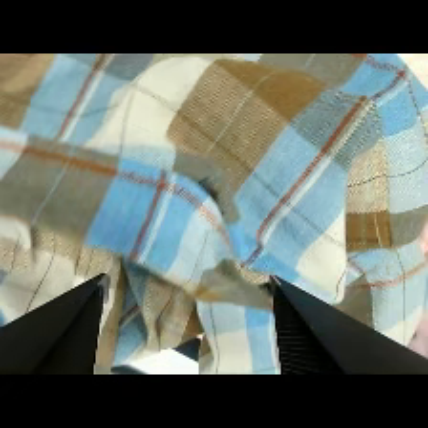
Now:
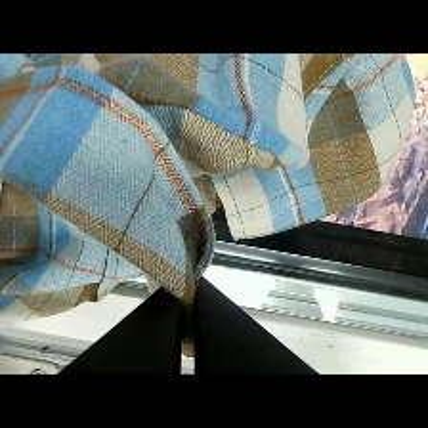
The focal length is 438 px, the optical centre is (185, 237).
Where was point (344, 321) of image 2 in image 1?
out of view
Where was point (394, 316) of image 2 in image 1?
out of view
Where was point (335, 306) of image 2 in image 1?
out of view
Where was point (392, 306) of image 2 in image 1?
out of view
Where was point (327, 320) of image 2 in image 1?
out of view
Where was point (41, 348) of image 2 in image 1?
out of view
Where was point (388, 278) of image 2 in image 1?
out of view
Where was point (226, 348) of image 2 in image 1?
on the gripper
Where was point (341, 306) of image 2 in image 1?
out of view
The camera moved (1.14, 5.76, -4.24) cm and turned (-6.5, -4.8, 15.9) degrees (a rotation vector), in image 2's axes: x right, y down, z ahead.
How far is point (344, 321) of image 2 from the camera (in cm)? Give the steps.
Match in image 1: out of view, so can't triangulate
Depth by eye ≈ 41.4 cm
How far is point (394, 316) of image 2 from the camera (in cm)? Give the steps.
Match in image 1: out of view, so can't triangulate
Depth by eye ≈ 40.8 cm
